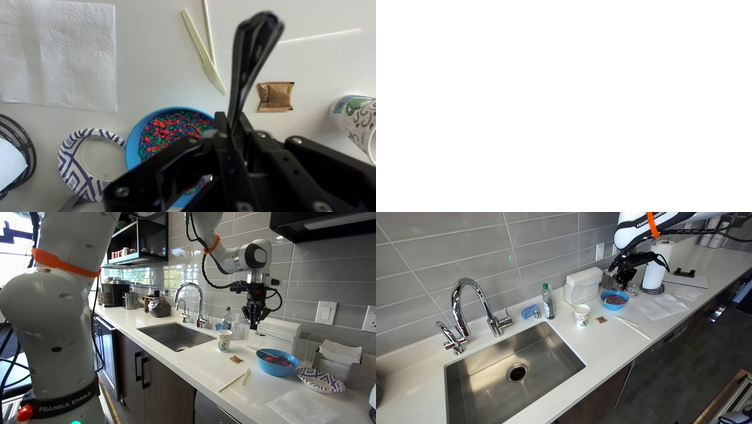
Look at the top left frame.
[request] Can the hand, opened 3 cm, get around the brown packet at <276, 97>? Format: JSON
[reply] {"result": false}
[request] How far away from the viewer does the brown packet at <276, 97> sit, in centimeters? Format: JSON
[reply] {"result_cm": 35.6}
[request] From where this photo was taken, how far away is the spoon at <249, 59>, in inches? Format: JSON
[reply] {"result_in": 5.0}
